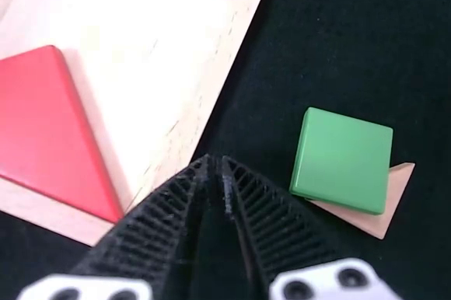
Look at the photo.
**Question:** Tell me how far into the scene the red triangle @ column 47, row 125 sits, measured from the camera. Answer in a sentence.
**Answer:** I'd estimate 12.9 centimetres.

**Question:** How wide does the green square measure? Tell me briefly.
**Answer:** About 3.6 centimetres.

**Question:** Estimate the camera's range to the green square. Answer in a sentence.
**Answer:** I'd estimate 13.5 centimetres.

